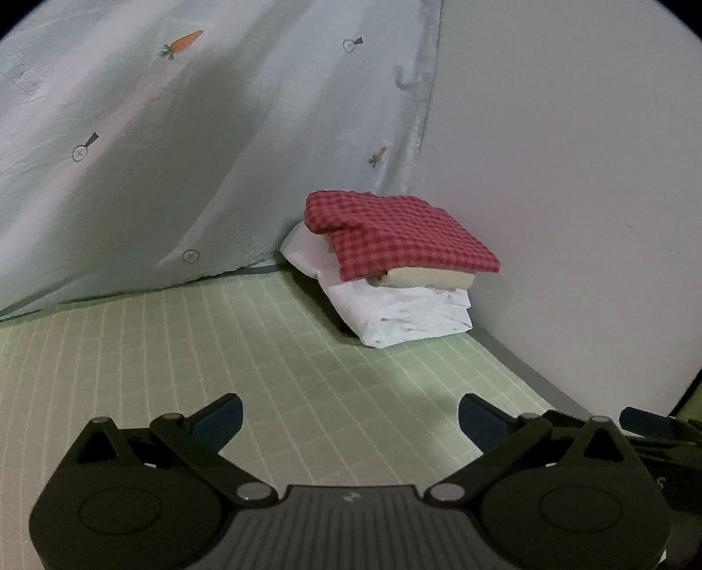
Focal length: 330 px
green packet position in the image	no green packet in this image
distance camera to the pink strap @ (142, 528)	not in this picture
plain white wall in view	yes
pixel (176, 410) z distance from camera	33.5 centimeters
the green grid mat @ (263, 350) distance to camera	44.9 centimeters
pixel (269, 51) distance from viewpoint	40.6 centimeters
